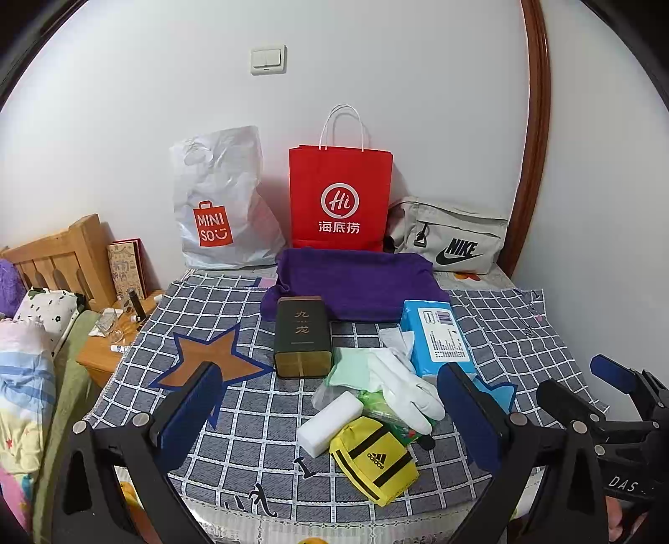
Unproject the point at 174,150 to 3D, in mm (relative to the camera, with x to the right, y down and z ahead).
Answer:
(-330, -296, 412)

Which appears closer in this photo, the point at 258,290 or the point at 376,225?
the point at 258,290

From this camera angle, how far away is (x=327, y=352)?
33.3cm

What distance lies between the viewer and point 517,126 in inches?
20.42

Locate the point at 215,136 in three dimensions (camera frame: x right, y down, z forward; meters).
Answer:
(-0.217, -0.288, 0.384)

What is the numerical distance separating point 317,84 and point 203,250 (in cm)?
49.1

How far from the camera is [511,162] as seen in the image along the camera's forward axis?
59.0 cm

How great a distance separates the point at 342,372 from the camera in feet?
1.118

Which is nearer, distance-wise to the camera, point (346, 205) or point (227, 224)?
point (227, 224)

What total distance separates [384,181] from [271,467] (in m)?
0.566

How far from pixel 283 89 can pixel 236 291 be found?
1.661 feet

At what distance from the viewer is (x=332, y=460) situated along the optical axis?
26.2cm

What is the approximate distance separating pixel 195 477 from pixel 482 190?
0.932 metres

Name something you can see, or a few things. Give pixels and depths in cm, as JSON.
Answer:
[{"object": "folded purple towel", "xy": [360, 283], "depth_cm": 56.5}, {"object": "Miniso plastic bag", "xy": [220, 201], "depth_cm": 45.9}, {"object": "white sponge block", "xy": [330, 423], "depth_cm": 26.3}, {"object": "blue tissue pack", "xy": [437, 331], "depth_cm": 37.1}, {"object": "checked tablecloth", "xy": [502, 318], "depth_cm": 48.9}, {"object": "green packet", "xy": [383, 404], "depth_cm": 29.1}]

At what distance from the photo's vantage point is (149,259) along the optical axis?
2.425ft

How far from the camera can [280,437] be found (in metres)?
0.281

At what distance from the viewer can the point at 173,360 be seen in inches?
13.96
